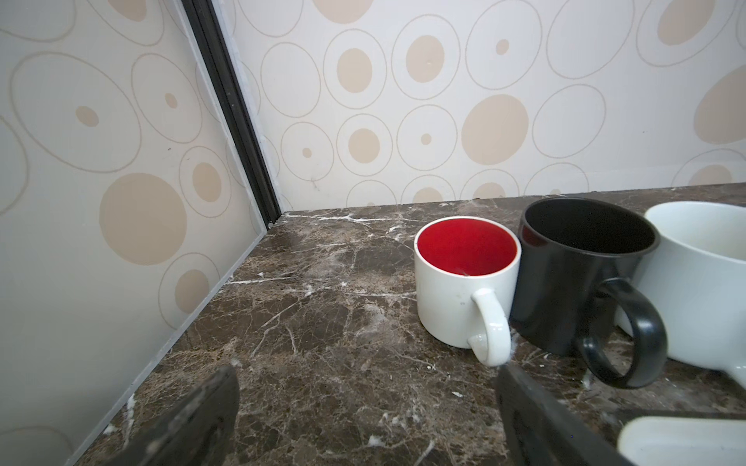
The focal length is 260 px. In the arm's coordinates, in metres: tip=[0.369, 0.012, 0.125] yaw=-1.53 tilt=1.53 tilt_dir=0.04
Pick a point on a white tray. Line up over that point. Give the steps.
White tray: pixel (656, 440)
Where the gripper would land: below the picture
Offset right in the picture ~ 0.162 m
Offset up in the picture ~ 0.020 m
Picture right, in the arm's axes = (cos(yaw), sin(yaw)) = (cos(-1.53), sin(-1.53)) = (0.041, -0.999)
Picture up, in the arm's axes = (-sin(yaw), cos(yaw)) = (0.999, 0.041)
Move = offset right * picture right + offset up * picture up = 0.162 * (0.041, -0.999) + 0.020 * (0.999, 0.041) = (0.027, -0.161) m
Goal = tip + move = (0.369, 0.012) + (0.027, -0.161) = (0.396, -0.149) m
Length of the move = sqrt(0.027**2 + (-0.161)**2) = 0.163 m
Lined up already (within 0.02 m)? 0.163 >= 0.02, so no
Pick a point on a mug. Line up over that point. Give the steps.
Mug: pixel (467, 249)
Where the gripper would land: below the picture
Offset right in the picture ~ 0.093 m
Offset up in the picture ~ 0.159 m
Picture right, in the arm's axes = (cos(yaw), sin(yaw)) = (cos(-1.53), sin(-1.53)) = (0.041, -0.999)
Picture up, in the arm's axes = (-sin(yaw), cos(yaw)) = (0.999, 0.041)
Move = offset right * picture right + offset up * picture up = 0.093 * (0.041, -0.999) + 0.159 * (0.999, 0.041) = (0.163, -0.086) m
Goal = tip + move = (0.369, 0.012) + (0.163, -0.086) = (0.532, -0.074) m
Length of the move = sqrt(0.163**2 + (-0.086)**2) = 0.184 m
Lined up already (within 0.02 m)? 0.184 >= 0.02, so no
